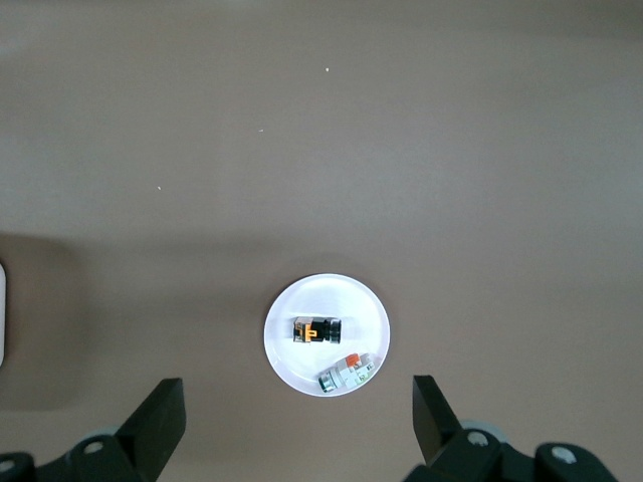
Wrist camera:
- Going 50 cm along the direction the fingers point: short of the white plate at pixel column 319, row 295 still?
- no
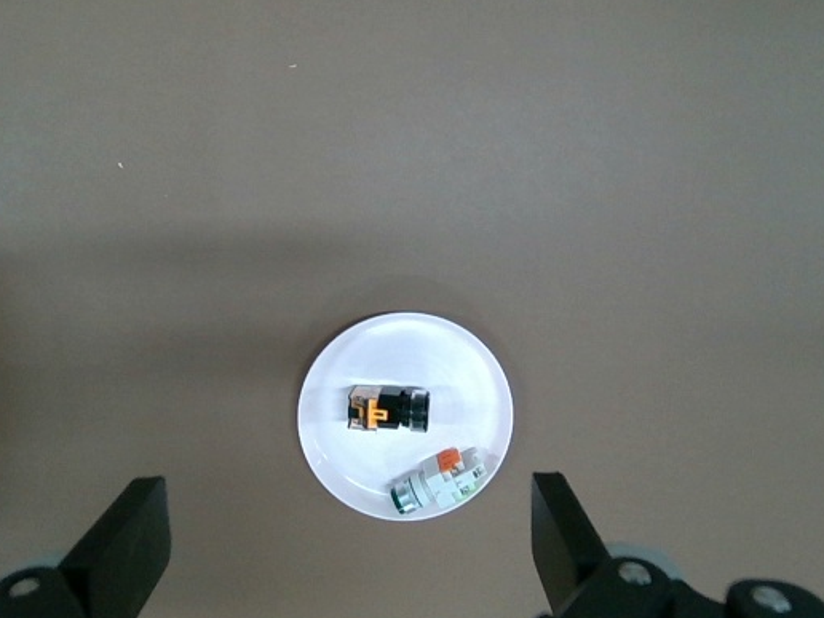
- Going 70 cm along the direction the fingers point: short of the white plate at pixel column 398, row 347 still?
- no
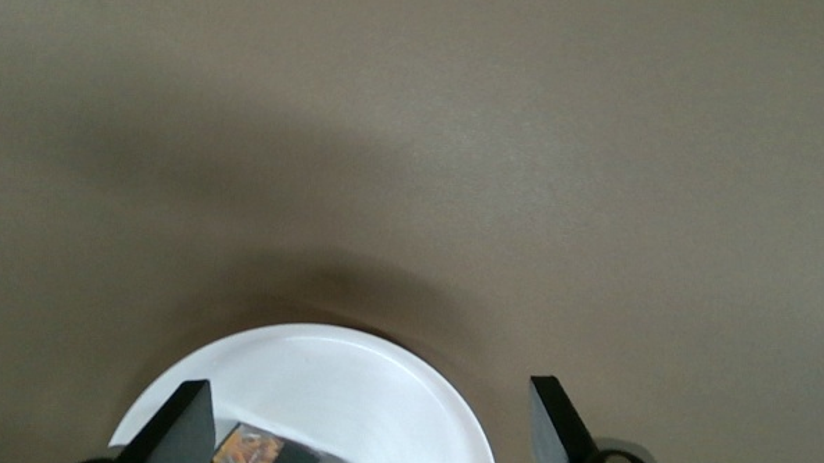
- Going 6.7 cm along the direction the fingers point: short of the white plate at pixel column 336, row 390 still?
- yes
